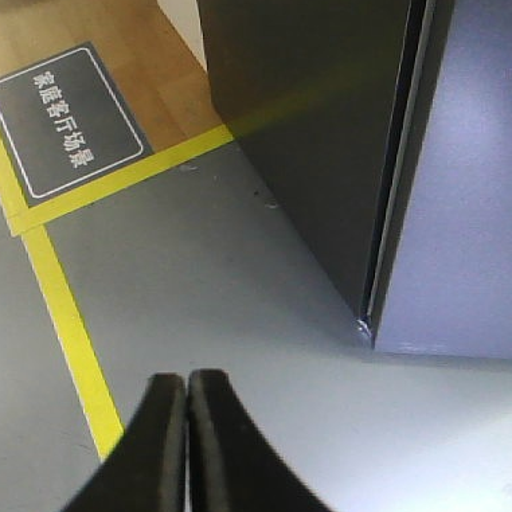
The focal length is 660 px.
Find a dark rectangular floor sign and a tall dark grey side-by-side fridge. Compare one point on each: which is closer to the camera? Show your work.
Dark rectangular floor sign: at (70, 131), depth ≈ 152.5 cm
Tall dark grey side-by-side fridge: at (425, 104), depth ≈ 64.3 cm
Comparison: 64.3 < 152.5
Closer: tall dark grey side-by-side fridge
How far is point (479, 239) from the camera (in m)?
0.816
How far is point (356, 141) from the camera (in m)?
0.820
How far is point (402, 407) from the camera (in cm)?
108.7
